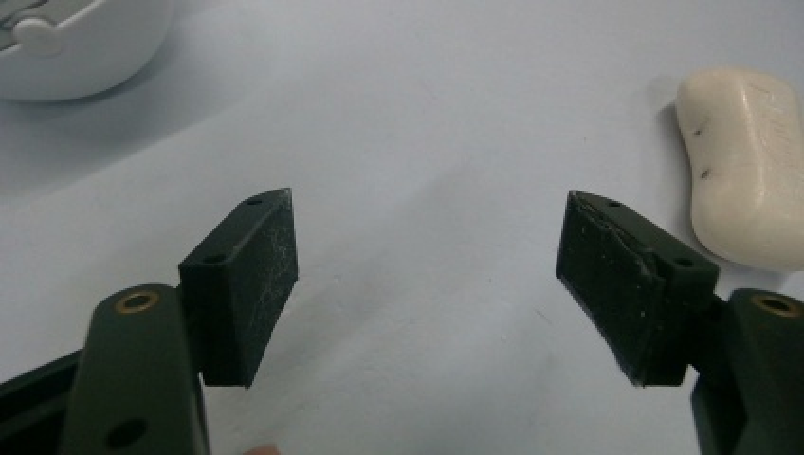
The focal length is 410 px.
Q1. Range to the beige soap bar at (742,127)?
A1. Around 166 mm.

